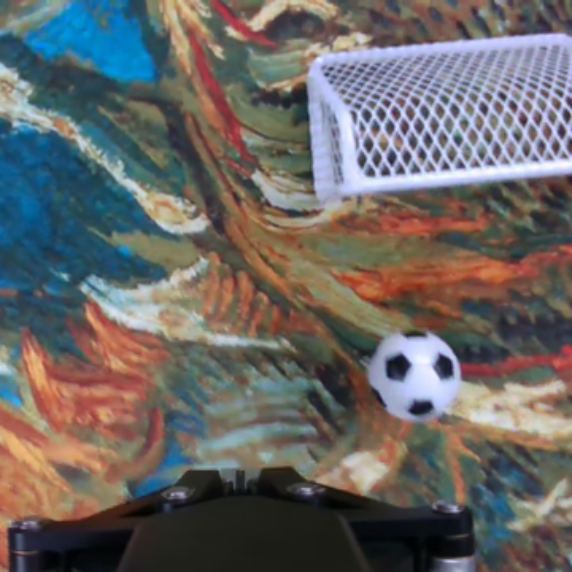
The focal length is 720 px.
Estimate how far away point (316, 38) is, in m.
0.291
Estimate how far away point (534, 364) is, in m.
0.300
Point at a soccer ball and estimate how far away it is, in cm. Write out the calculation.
Position in the image: (415, 374)
Edge pixels: (369, 377), (459, 377)
Size in the image = 459 − 369 = 90 px
True size ≈ 3.4 cm
Depth = focal length × true size ÷ size in the image = 720 × 3.4 ÷ 90 = 27.2 cm
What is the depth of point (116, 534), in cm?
11.9
